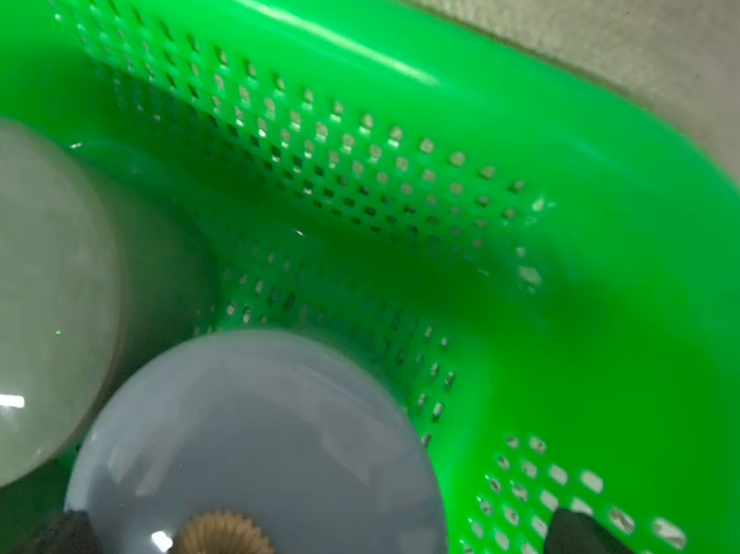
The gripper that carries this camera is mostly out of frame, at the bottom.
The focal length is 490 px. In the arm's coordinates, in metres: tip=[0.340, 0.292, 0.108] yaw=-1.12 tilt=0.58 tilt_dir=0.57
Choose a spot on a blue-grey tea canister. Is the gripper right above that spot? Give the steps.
Blue-grey tea canister: pixel (266, 442)
Where the gripper would land: (321, 543)
Offset right in the image ≈ -0.011 m
Offset up in the image ≈ 0.019 m
Image right, in the arm's axes = (cos(yaw), sin(yaw)) = (cos(-1.12), sin(-1.12)) = (0.436, -0.900)
Image up, in the arm's axes = (-sin(yaw), cos(yaw)) = (0.900, 0.436)
Move = offset right * image right + offset up * image up = -0.011 * (0.436, -0.900) + 0.019 * (0.900, 0.436) = (0.012, 0.018) m
Goal = tip + move = (0.340, 0.292) + (0.012, 0.018) = (0.352, 0.310) m
Distance to move = sqrt(0.012^2 + 0.018^2) = 0.022 m
Lined up (within 0.02 m)? 0.022 >= 0.02, so no
